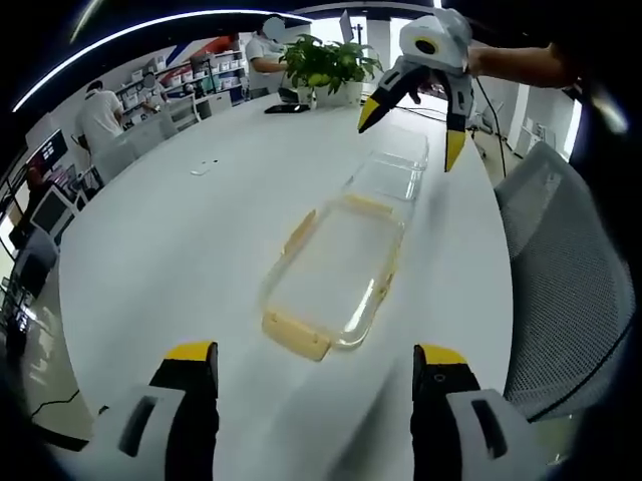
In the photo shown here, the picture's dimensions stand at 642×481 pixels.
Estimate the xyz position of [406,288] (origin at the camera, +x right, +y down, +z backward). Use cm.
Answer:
(9.1, 4.1, -20.2)

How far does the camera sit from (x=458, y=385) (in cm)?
5.9

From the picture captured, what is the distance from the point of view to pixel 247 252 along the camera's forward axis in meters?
0.241

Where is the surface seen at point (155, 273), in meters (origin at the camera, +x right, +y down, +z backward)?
(-0.218, 0.034, -0.225)

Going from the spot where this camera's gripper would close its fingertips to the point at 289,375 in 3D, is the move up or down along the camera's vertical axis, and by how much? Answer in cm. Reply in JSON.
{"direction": "down", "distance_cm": 5.6}

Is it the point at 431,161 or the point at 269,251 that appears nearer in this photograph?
the point at 269,251

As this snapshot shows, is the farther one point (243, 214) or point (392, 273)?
point (243, 214)

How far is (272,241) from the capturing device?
25.0cm

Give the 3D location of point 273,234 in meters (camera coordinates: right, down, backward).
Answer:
(-0.054, -0.016, -0.256)

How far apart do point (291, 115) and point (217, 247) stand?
59.8 cm

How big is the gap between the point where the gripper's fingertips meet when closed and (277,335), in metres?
0.068

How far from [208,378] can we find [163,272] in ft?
0.729

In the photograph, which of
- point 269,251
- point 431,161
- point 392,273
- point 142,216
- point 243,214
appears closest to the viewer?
point 392,273

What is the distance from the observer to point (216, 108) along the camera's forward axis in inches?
95.31

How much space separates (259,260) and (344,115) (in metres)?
0.605

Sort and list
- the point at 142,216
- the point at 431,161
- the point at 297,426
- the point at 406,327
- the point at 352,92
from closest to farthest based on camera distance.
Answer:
the point at 297,426
the point at 406,327
the point at 142,216
the point at 431,161
the point at 352,92

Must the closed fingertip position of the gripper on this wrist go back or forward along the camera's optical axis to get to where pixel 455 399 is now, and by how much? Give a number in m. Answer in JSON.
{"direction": "back", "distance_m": 0.073}

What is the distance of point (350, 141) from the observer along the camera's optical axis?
440mm

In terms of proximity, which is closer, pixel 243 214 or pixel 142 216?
pixel 243 214

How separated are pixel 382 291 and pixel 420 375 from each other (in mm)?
127

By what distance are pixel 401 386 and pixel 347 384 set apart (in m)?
0.047

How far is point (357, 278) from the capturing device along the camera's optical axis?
0.697 feet

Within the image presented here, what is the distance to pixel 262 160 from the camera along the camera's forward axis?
0.394m

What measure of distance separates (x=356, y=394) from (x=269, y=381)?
7.3 centimetres

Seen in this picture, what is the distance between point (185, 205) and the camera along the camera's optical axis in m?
0.316

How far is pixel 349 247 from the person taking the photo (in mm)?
239

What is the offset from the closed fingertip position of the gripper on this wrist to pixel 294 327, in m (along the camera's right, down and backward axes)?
(-0.018, 0.020, -0.054)
